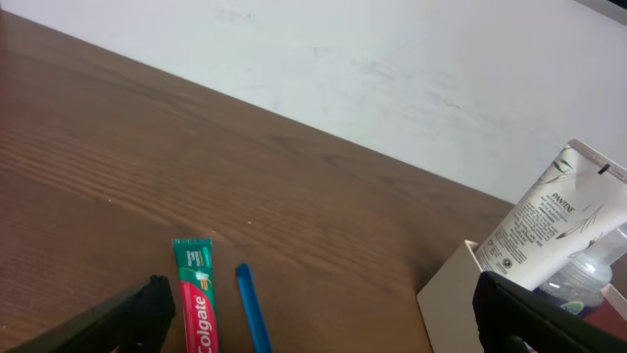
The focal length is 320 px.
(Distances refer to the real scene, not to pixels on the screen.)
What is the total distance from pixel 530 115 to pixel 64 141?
2.365 ft

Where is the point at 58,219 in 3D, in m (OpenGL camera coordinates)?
(-0.222, -0.036, -0.271)

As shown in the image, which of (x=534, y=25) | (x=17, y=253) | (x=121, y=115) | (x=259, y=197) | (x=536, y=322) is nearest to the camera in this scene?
(x=536, y=322)

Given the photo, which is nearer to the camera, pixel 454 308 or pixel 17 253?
pixel 17 253

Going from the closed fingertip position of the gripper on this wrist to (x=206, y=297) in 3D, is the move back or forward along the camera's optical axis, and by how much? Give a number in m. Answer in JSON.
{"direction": "forward", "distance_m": 0.148}

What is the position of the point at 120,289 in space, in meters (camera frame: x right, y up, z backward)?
(-0.150, -0.086, -0.243)

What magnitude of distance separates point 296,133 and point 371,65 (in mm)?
179

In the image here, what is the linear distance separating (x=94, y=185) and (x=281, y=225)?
194mm

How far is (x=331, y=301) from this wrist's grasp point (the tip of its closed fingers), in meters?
0.229

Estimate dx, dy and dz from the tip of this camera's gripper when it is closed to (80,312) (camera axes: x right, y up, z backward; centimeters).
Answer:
(-16.4, -6.1, -12.5)

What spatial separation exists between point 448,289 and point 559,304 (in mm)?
97

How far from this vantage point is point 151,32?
1.803 feet

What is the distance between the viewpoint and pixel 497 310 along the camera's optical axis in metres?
0.084

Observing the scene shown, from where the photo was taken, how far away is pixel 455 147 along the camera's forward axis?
0.628 m

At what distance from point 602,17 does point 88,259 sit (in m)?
0.758

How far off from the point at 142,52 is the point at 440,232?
0.594m

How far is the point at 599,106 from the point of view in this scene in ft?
1.872

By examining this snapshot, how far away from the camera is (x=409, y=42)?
53.5 cm

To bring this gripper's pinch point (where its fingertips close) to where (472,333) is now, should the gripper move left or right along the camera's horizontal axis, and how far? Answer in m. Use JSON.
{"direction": "right", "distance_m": 0.129}

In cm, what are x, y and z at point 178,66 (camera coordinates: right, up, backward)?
(-25.0, 20.3, -57.6)

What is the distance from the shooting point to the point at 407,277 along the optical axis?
1.231ft

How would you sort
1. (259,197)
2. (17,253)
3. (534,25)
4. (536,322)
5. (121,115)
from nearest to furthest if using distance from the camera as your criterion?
1. (536,322)
2. (17,253)
3. (259,197)
4. (121,115)
5. (534,25)

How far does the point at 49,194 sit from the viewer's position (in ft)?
0.938

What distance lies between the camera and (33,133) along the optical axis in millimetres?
338

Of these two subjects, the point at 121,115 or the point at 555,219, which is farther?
the point at 121,115

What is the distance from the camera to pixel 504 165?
0.642m

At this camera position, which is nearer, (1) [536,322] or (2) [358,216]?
(1) [536,322]
